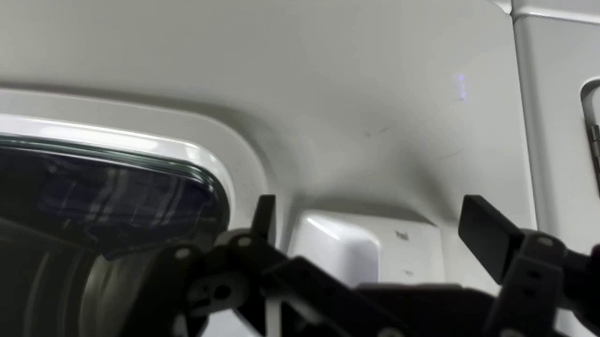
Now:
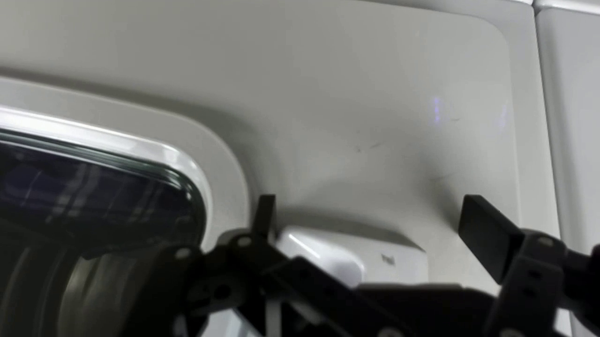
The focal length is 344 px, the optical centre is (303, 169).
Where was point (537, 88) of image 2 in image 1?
[515, 91]
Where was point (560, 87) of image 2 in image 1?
[535, 89]
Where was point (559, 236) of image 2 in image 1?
[536, 221]
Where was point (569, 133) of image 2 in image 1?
[544, 131]
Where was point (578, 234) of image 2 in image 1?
[551, 219]
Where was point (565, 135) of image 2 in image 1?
[540, 133]
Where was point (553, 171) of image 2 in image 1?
[530, 164]
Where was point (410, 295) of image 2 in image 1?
on the gripper
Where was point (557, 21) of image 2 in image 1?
[532, 29]
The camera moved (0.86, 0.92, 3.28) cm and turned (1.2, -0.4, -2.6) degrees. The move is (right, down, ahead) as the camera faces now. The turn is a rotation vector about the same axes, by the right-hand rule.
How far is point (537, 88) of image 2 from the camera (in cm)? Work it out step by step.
Match in image 1: (515, 91)
Lens distortion: small
Corrected for the turn = (515, 91) rotated by (-1.2, 0.4, 2.6) degrees = (521, 108)
Parallax in y = 108 - 88 = 20 px
Pixels from centre = 108 - 169 = -61 px
Depth = (focal length * move down - pixels from centre * move ahead) / parallax = (344 * 0.92 - (-61) * 3.28) / 20 = (316.48 - (-200.08)) / 20 = 516.56 / 20 = 25.8 cm
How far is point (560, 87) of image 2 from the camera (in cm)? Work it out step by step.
Match in image 1: (535, 89)
Lens distortion: small
Corrected for the turn = (535, 89) rotated by (-1.2, 0.4, 2.6) degrees = (541, 107)
Parallax in y = 107 - 87 = 20 px
Pixels from centre = 107 - 169 = -62 px
Depth = (focal length * move down - pixels from centre * move ahead) / parallax = (344 * 0.92 - (-62) * 3.28) / 20 = (316.48 - (-203.36)) / 20 = 519.84 / 20 = 26.0 cm
